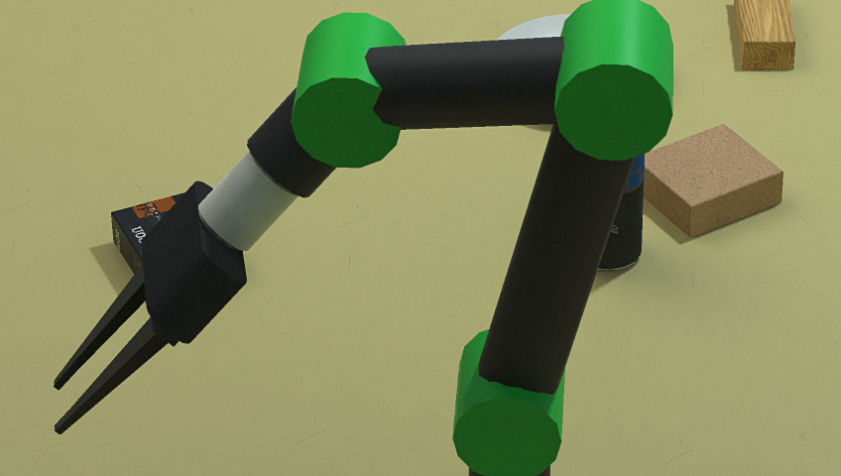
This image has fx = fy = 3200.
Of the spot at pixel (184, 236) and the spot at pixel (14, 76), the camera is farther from the spot at pixel (14, 76).
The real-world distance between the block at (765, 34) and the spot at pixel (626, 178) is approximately 0.73 m.
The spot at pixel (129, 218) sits 2.44 m from the camera.
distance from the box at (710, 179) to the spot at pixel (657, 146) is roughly 0.10 m
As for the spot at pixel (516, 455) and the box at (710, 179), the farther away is the box at (710, 179).
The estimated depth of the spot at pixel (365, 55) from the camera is 1.99 m.
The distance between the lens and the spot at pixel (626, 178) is 1.94 m.
